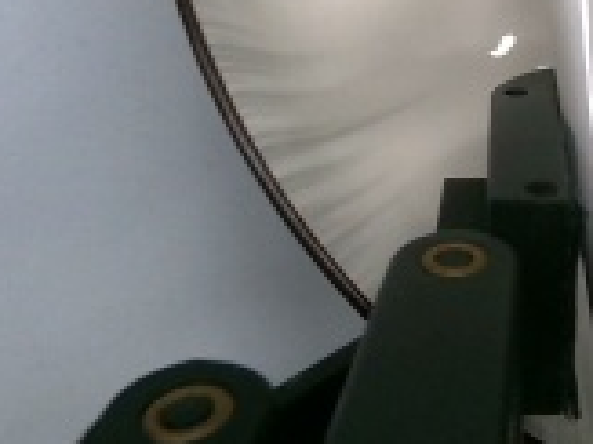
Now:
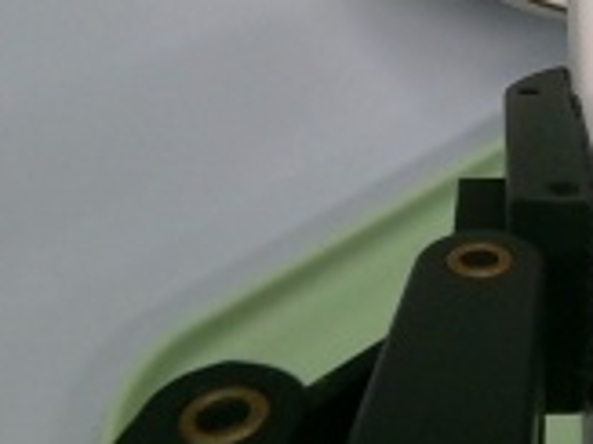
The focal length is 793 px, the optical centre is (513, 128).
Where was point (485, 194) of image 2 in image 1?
on the gripper
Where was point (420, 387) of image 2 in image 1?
on the gripper
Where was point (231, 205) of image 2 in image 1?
out of view
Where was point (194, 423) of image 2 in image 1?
on the gripper
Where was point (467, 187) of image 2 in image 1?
on the gripper
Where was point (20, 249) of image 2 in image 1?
out of view
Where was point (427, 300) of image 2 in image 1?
on the gripper
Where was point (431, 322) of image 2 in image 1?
on the gripper
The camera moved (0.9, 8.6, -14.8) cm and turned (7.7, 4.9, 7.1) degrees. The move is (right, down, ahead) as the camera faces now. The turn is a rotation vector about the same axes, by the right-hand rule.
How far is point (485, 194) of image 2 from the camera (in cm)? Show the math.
Same point in image 1: it moves with the camera, so can't triangulate
Depth by eye ≈ 9.7 cm
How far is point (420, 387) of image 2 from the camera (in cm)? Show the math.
Same point in image 1: it moves with the camera, so can't triangulate
Depth by eye ≈ 5.9 cm
